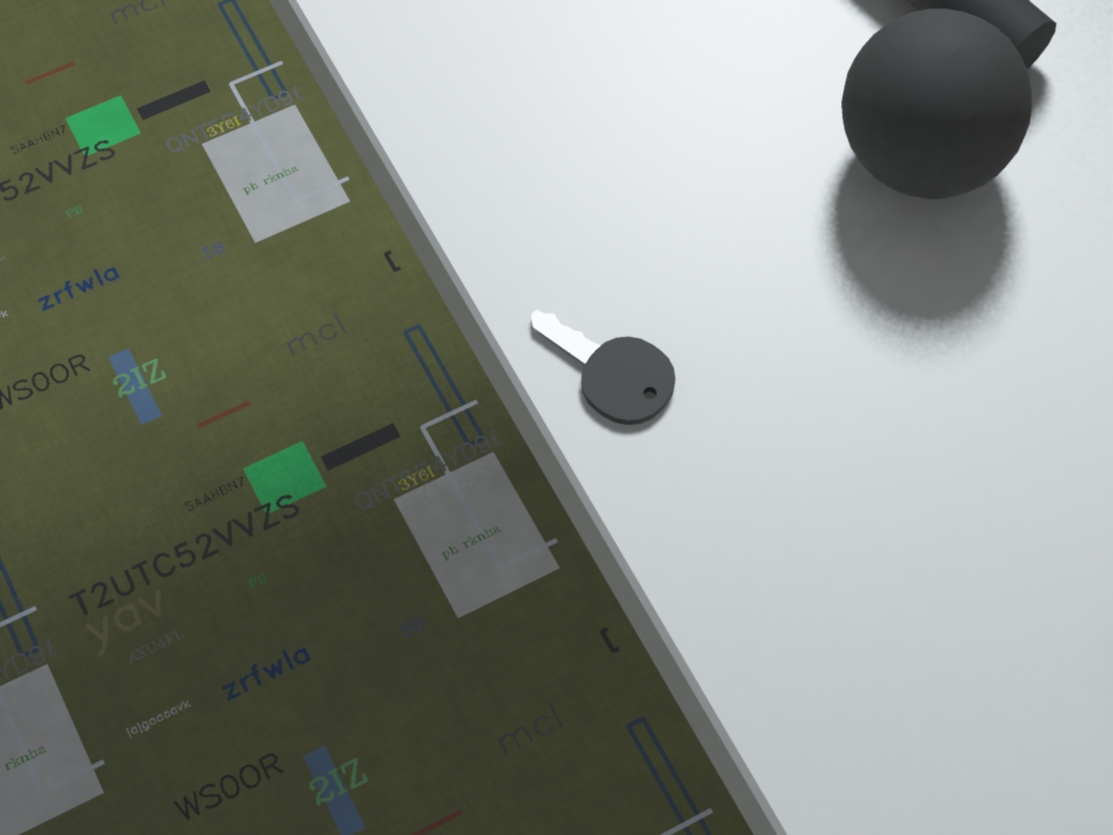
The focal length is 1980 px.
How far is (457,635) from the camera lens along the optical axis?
1.461 metres

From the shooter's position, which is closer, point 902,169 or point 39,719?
point 902,169

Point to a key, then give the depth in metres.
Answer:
(615,371), 0.586 metres

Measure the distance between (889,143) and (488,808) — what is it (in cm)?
90.9

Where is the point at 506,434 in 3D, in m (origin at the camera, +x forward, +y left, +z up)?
(1.534, 0.039, -0.013)

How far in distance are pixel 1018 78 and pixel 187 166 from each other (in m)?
1.157

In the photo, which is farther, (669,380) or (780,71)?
(780,71)

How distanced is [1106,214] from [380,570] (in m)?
0.937

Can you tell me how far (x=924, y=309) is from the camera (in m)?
0.599

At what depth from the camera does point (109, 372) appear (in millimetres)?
1557

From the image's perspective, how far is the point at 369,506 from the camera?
150.7 cm

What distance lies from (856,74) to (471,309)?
135mm

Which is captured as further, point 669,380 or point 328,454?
point 328,454

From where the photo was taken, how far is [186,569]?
4.868 ft

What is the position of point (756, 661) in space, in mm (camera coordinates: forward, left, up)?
(549, -56, -68)

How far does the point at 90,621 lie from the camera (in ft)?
4.807

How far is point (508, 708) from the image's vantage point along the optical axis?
1436 mm

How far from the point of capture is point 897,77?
57.5 cm
